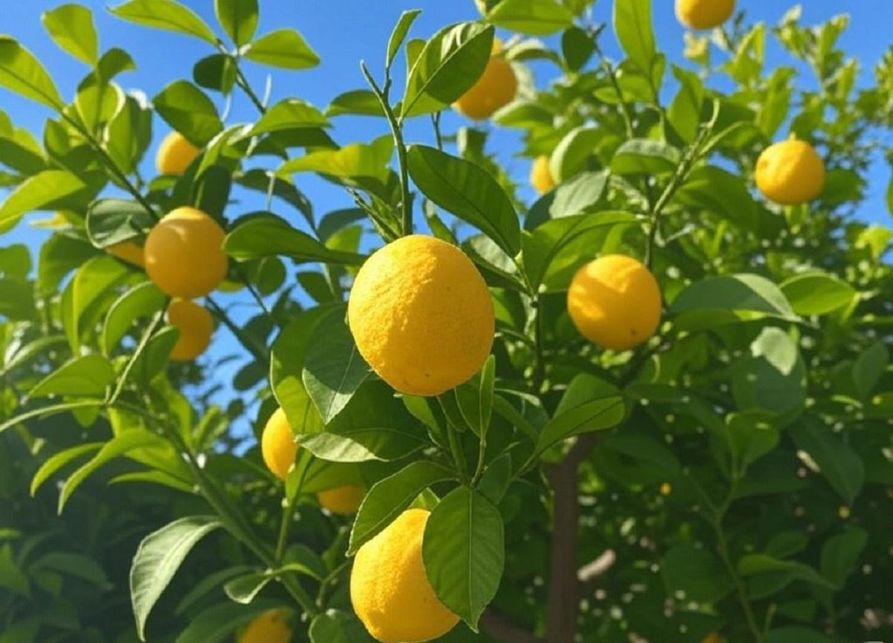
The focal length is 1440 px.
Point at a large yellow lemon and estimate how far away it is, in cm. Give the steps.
Position in the image: (420, 315)
Endpoints: (397, 240), (446, 390)
Apparent size = sqrt((446 - 397)^2 + (390 - 240)^2) = 158 px
True size ≈ 7.1 cm
Distance = focal length * true size / apparent size = 1440 * 7.1 / 158 = 64.7 cm
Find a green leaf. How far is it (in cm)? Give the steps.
Position in the image: (464, 553)
Endpoints: (463, 487), (472, 628)
Apparent size = sqrt((472 - 463)^2 + (628 - 487)^2) = 141 px
True size ≈ 6.7 cm
Distance = focal length * true size / apparent size = 1440 * 6.7 / 141 = 68.4 cm
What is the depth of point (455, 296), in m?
0.645
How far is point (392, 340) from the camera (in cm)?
64.7
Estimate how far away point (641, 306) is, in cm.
87.1
